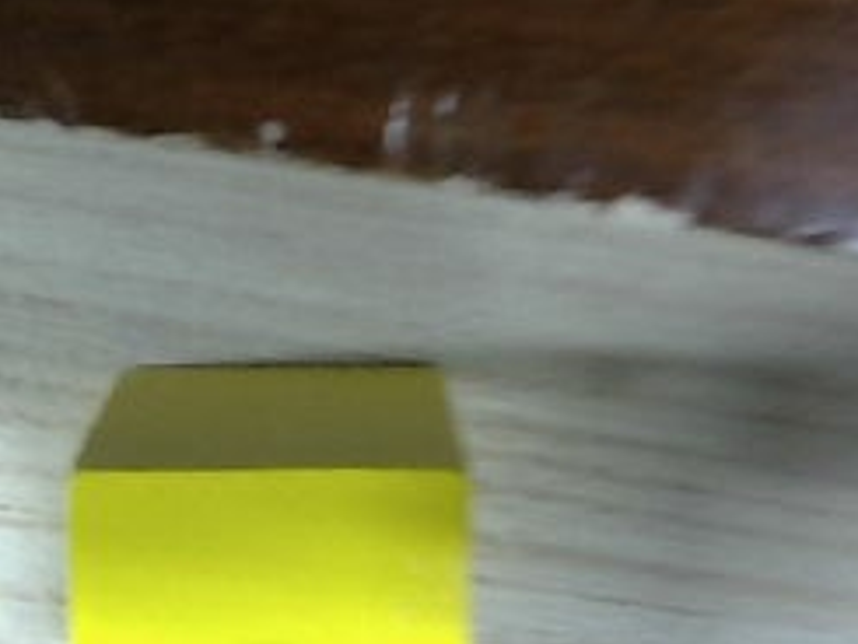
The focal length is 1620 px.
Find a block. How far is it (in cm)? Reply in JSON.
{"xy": [271, 519], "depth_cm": 20.1}
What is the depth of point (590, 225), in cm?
24.4
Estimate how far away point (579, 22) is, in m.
0.15
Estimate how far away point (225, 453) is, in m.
0.21
